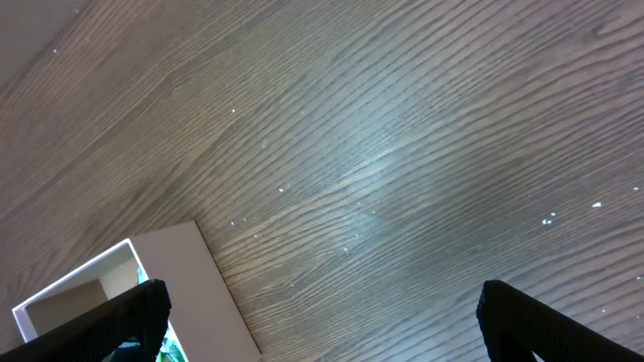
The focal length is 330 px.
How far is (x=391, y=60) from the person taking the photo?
0.337 m

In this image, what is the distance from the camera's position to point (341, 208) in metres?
0.359

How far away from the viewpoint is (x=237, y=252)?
15.61 inches

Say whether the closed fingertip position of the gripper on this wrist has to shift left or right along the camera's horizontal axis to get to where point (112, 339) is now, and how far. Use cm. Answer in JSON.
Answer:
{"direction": "left", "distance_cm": 4.6}

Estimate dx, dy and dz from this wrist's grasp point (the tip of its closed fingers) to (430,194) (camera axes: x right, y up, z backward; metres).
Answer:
(0.114, 0.020, -0.239)

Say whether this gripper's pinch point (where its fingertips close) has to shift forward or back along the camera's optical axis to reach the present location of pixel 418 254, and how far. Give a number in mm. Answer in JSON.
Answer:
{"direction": "forward", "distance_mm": 245}

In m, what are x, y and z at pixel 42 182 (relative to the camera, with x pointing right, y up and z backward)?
(-0.409, -0.004, -0.479)

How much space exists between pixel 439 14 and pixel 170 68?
1.047 feet

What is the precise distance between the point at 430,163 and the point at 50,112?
0.525 metres

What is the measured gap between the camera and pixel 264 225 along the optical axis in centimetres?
38.5

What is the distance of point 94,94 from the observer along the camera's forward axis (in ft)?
1.455

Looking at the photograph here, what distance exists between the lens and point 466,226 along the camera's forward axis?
1.069ft

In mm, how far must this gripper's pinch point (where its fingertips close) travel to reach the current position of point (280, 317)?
322

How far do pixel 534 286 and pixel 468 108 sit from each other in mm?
184

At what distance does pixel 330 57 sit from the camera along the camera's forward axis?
1.160 feet

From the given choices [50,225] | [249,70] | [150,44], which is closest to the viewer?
[249,70]

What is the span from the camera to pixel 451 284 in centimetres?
33.3

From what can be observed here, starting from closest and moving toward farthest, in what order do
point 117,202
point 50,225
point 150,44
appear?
point 150,44
point 117,202
point 50,225

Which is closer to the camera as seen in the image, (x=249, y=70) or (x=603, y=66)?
(x=603, y=66)

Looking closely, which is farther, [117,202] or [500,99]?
[117,202]

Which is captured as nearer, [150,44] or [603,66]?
[603,66]

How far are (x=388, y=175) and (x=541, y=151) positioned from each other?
14.3cm

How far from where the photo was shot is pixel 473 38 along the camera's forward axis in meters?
0.315

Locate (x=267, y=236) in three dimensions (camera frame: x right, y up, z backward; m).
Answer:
(-0.061, -0.067, -0.385)

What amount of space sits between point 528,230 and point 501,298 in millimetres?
277

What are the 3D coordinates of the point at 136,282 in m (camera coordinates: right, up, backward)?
(-0.247, -0.139, -0.439)

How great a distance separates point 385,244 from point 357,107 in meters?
0.150
